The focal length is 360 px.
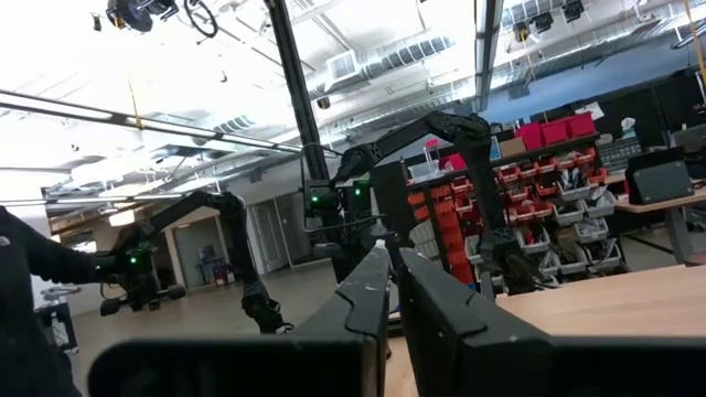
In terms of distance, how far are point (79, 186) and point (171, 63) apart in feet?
8.446

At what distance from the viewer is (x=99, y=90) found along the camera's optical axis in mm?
3262

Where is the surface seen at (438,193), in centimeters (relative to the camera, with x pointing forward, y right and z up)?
(286.9, 66.6, 6.3)

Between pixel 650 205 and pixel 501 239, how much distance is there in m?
1.791

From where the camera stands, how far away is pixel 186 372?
0.037 meters

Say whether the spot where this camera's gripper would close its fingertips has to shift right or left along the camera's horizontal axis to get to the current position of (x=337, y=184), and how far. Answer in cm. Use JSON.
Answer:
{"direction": "left", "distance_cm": 4.6}

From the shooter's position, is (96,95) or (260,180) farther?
(260,180)

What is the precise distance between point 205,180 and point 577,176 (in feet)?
14.429

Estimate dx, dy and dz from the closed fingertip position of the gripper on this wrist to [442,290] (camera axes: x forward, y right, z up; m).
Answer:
(-0.033, 0.008, 0.000)

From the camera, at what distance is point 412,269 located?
89 millimetres

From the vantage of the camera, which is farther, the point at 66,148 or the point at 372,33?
the point at 66,148

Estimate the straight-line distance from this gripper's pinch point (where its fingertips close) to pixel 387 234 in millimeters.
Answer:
558

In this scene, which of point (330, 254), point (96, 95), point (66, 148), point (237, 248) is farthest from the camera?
point (66, 148)

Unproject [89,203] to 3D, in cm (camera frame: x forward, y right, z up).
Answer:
(461.2, -344.1, -2.6)

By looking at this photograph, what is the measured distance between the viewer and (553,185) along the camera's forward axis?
219.8 centimetres

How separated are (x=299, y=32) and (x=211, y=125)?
1.735 metres

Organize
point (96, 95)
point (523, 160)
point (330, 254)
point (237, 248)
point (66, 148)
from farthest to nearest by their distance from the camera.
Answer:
point (66, 148), point (96, 95), point (523, 160), point (237, 248), point (330, 254)

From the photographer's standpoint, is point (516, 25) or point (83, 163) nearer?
point (516, 25)

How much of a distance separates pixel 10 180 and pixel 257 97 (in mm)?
3116

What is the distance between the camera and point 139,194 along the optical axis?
187.69 inches

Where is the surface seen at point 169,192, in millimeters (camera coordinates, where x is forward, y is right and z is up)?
(4860, -2528, 123)

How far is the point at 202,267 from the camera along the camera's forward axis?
14.936ft

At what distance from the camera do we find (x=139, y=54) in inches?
117.27

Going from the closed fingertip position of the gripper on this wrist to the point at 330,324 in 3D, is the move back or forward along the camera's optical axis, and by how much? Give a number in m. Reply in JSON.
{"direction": "back", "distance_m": 0.047}

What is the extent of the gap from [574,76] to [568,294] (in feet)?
17.974

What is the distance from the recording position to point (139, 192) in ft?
15.641

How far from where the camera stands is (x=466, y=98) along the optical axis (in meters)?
4.942
